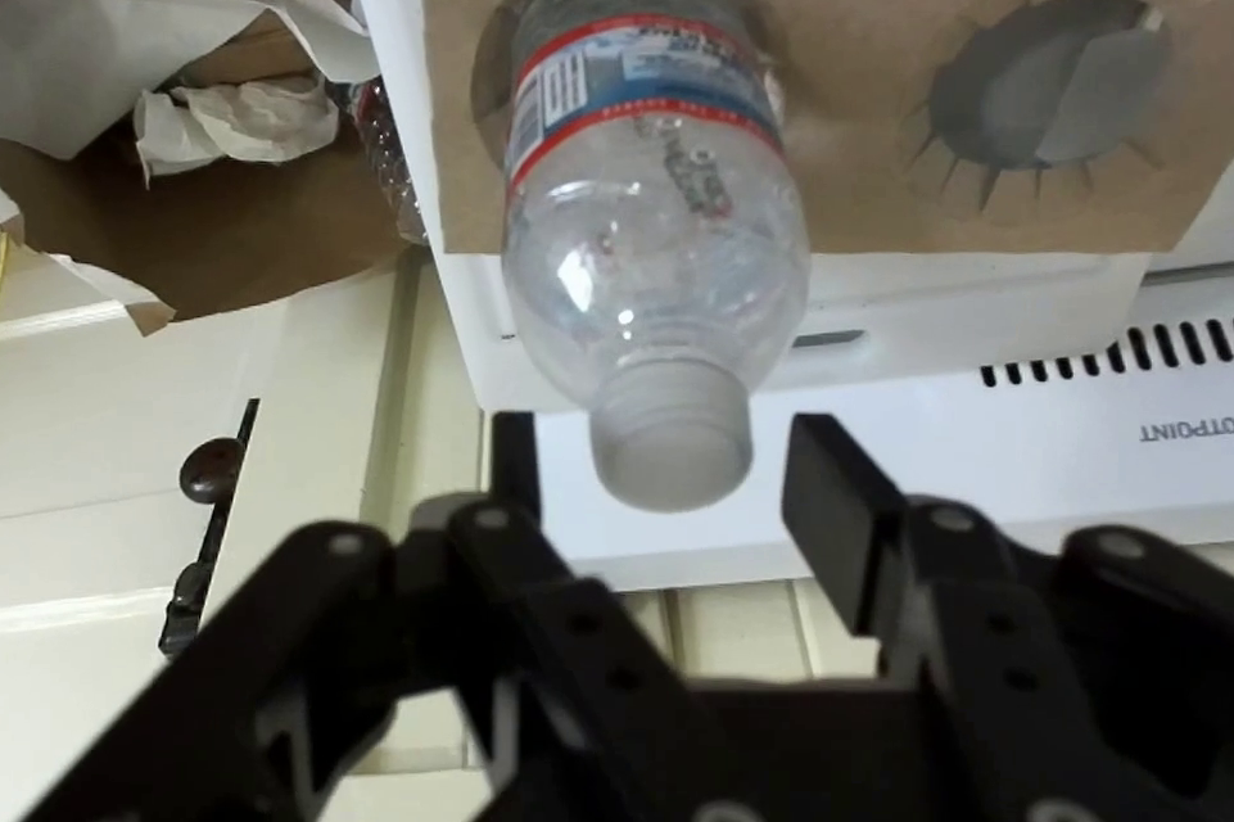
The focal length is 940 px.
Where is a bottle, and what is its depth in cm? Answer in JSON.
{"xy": [663, 227], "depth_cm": 16.9}
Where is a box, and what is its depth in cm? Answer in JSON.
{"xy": [864, 152], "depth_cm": 25.5}
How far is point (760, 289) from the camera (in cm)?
17.1
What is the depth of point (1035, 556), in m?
0.125
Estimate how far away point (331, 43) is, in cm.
45.7
